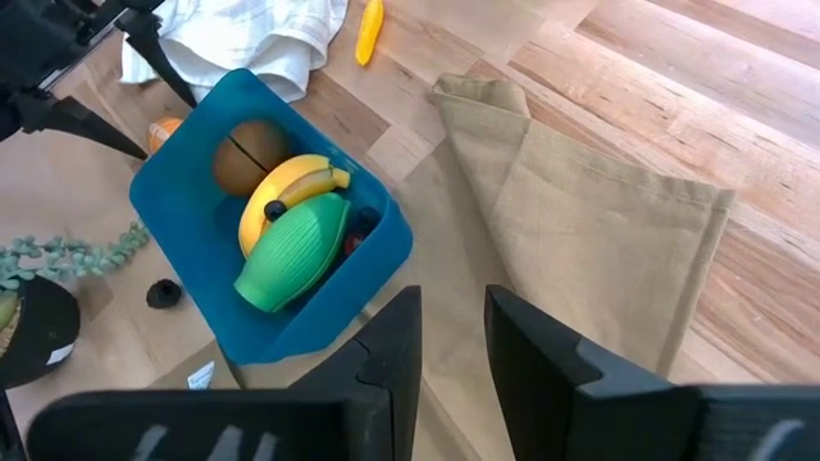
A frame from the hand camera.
State whether the blue container at (188, 213) appears to the right or left of the fingertips in the image.
Left
Seen in this image, does the white care label at (200, 378) lie right or left of the gripper?
Left
Is the yellow banana at (303, 178) positioned on the left of my jaws?
Yep
Ignoring horizontal offset, is the yellow banana at (303, 178) down or up from the white care label at (200, 378) in the frame?
Up
